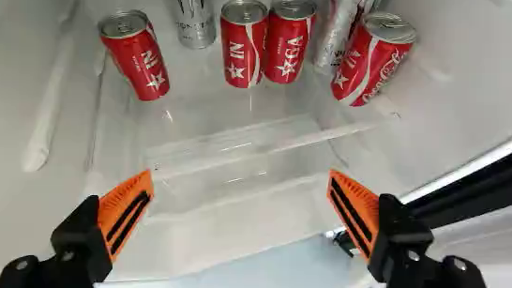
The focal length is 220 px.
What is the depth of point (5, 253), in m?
0.144
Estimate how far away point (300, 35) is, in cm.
26.7
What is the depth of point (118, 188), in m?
0.152
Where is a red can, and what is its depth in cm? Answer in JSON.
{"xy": [384, 37], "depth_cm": 22.6}
